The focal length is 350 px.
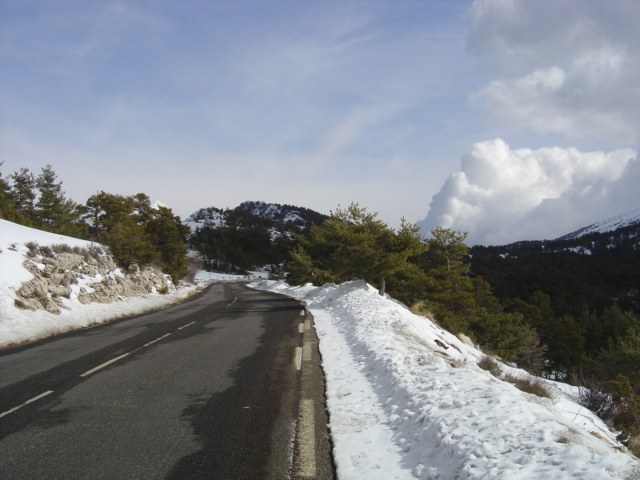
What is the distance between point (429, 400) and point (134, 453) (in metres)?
3.59

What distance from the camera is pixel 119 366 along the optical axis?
7.43 m

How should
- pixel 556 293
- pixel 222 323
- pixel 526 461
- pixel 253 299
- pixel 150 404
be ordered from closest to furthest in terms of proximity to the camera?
pixel 526 461 < pixel 150 404 < pixel 222 323 < pixel 253 299 < pixel 556 293

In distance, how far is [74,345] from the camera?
10125 millimetres

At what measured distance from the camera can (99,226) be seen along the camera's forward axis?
153 feet

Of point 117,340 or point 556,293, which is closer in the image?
point 117,340

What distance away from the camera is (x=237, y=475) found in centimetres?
340

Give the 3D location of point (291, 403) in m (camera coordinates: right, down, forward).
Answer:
(-0.43, 2.43, 5.22)

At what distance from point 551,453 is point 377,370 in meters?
3.59

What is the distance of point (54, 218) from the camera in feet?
162

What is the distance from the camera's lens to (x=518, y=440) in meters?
3.42

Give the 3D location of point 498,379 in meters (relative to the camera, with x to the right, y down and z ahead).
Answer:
(3.03, 2.37, 5.96)

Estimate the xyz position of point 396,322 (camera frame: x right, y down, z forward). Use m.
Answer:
(2.21, 2.38, 10.18)

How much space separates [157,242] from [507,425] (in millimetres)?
40005

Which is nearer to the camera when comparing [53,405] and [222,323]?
[53,405]

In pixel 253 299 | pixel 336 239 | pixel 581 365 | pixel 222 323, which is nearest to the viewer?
pixel 222 323

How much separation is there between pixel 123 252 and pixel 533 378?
25.5 m

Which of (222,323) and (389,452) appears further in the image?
(222,323)

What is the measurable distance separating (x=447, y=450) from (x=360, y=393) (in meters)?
2.26

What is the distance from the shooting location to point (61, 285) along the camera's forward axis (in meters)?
16.7

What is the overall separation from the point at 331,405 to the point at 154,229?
1502 inches

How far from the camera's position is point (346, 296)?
17109mm

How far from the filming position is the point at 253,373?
22.1 ft
